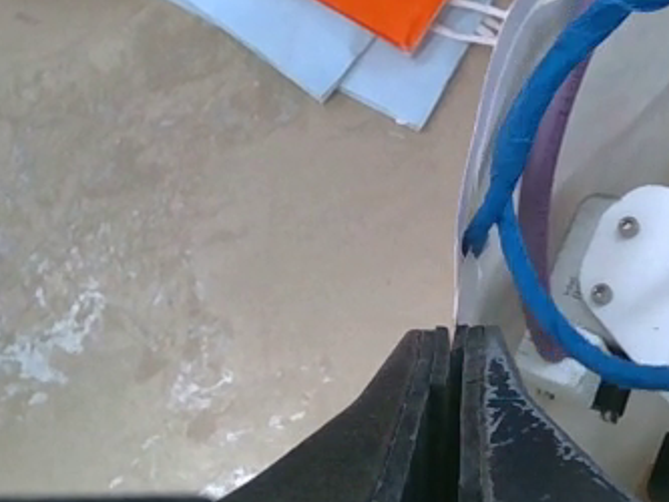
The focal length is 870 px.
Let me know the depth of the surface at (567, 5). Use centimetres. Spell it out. sixteen centimetres
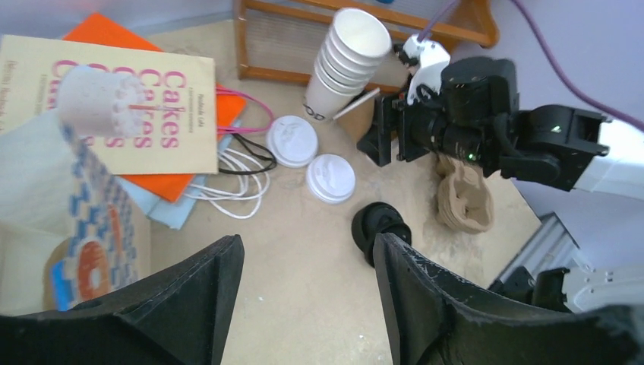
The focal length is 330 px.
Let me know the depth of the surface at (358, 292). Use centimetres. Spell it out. fifty-two centimetres
